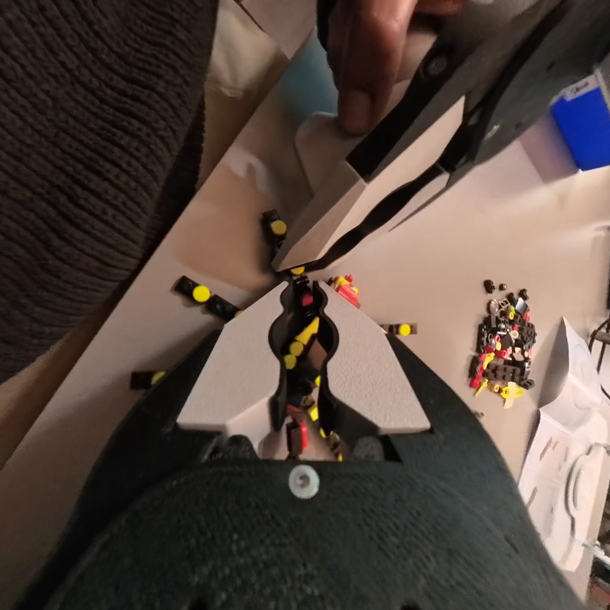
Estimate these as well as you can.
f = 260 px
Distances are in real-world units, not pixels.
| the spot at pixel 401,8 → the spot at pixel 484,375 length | 28.1 centimeters. |
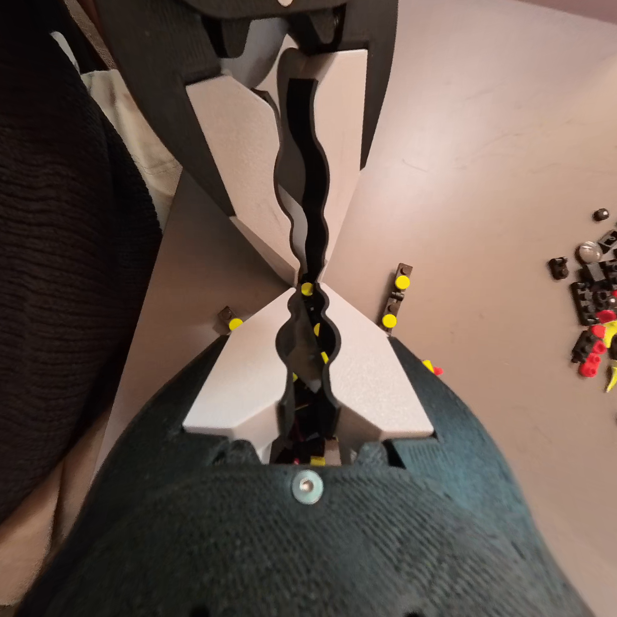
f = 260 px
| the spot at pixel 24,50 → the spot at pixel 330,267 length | 17.5 centimeters. |
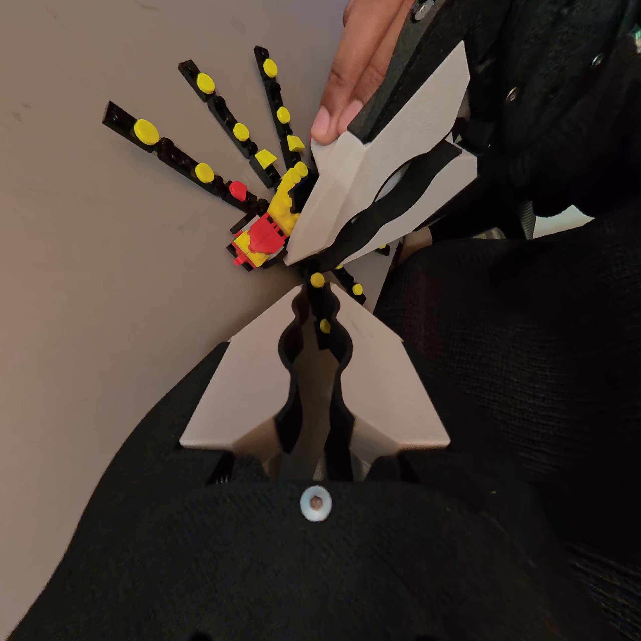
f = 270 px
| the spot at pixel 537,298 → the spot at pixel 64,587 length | 25.8 centimeters. |
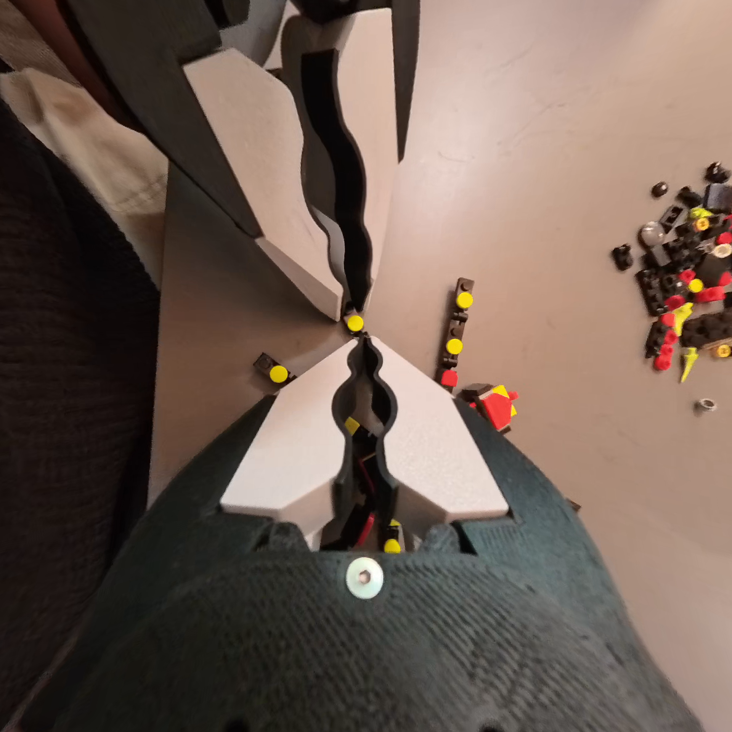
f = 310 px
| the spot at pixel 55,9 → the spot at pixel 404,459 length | 12.9 centimeters. |
